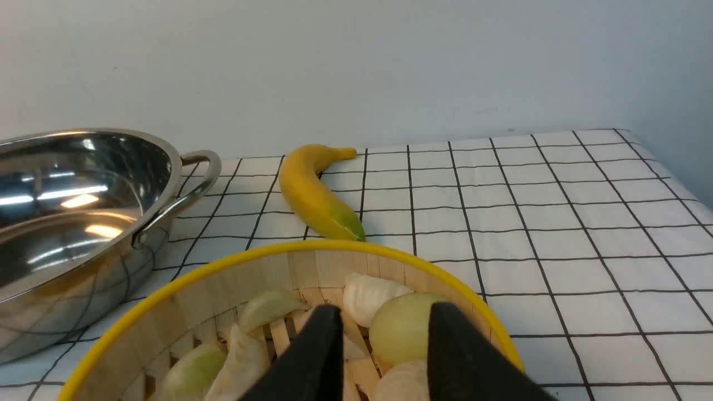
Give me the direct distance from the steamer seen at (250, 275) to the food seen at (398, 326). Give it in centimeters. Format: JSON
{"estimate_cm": 9.8}

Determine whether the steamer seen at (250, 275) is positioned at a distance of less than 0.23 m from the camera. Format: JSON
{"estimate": false}

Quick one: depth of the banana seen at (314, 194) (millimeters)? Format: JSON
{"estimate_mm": 420}

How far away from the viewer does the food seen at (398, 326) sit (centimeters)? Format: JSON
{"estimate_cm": 26.1}

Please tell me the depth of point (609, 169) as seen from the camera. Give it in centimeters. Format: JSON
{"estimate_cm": 48.4}

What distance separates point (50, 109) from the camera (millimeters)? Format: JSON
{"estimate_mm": 541}

